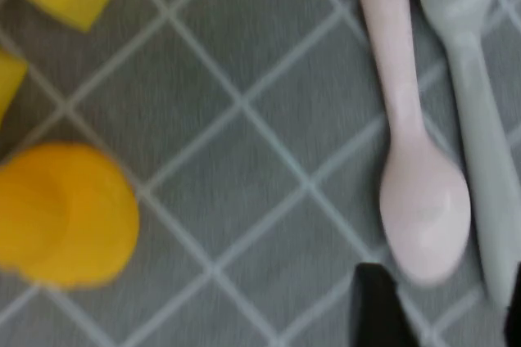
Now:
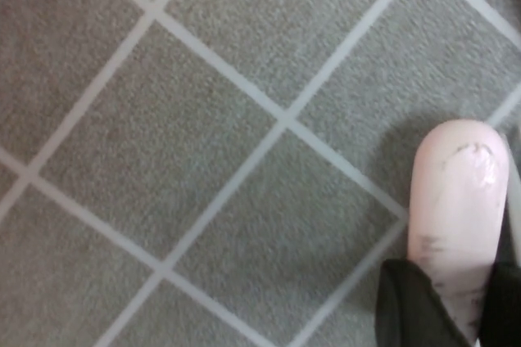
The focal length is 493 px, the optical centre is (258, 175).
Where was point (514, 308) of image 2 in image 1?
on the gripper
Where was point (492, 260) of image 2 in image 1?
moved
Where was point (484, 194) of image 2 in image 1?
out of view
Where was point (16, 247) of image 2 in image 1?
out of view
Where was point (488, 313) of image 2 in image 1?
on the gripper
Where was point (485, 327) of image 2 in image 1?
on the gripper
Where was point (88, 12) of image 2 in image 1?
out of view
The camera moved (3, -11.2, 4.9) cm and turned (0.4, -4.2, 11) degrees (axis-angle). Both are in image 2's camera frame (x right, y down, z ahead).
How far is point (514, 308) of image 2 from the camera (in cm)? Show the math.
Same point in image 1: it moves with the camera, so can't triangulate
Depth: about 9.9 cm
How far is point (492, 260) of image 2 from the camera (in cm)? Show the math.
Same point in image 1: it moved, so can't triangulate
Depth: about 11.4 cm
